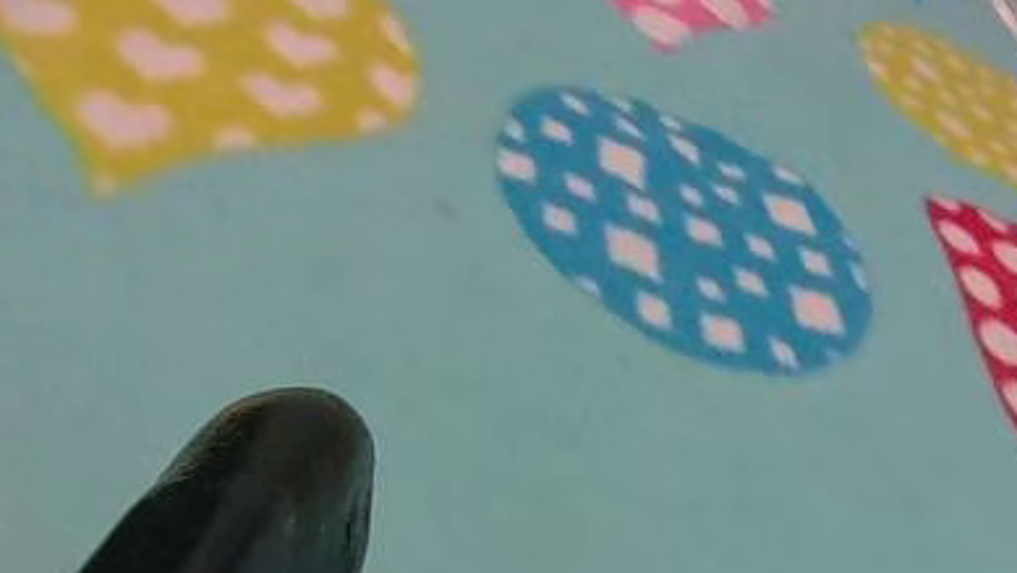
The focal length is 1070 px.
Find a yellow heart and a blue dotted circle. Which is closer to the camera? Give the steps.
Yellow heart: at (960, 98), depth ≈ 51.8 cm
Blue dotted circle: at (699, 239), depth ≈ 32.8 cm
Comparison: 32.8 < 51.8
Answer: blue dotted circle
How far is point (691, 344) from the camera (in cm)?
29.0
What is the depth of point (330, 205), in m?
0.26
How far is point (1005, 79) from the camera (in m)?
0.57
